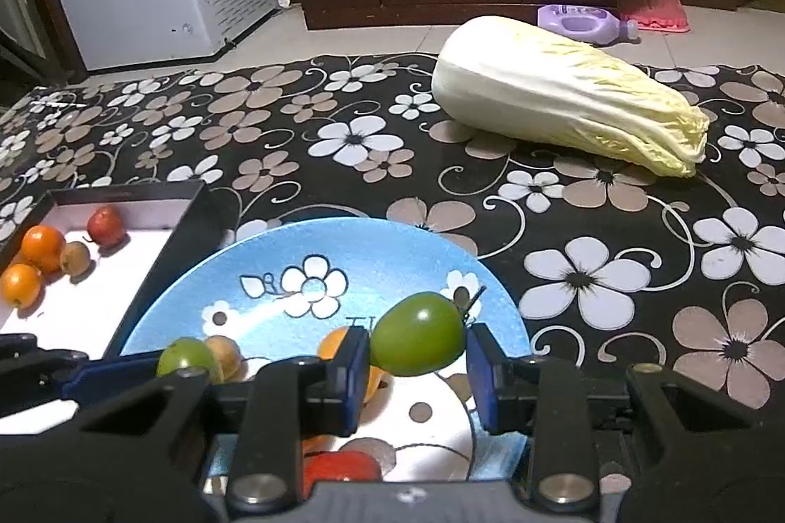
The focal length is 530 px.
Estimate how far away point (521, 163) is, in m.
0.369
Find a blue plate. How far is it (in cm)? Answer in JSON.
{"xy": [278, 290], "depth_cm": 29.1}
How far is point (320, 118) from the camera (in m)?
0.461
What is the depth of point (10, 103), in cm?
117.5
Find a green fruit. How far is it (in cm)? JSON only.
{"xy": [419, 335], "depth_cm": 14.1}
